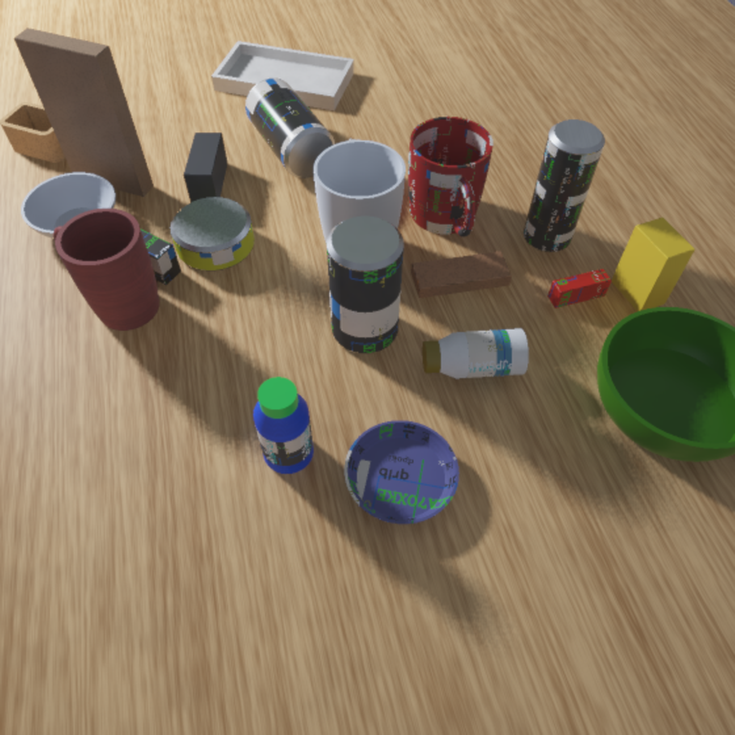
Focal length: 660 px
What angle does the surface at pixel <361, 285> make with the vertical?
Around 0 deg

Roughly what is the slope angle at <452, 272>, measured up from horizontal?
Around 0 deg

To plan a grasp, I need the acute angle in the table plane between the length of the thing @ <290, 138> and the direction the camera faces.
Around 29 deg

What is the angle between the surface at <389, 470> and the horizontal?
Around 0 deg

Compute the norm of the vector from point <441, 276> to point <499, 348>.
Around 12.3 cm

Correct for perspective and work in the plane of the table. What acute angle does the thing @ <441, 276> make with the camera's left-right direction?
Around 11 deg

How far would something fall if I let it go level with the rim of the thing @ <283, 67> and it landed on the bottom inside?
Around 1.5 cm

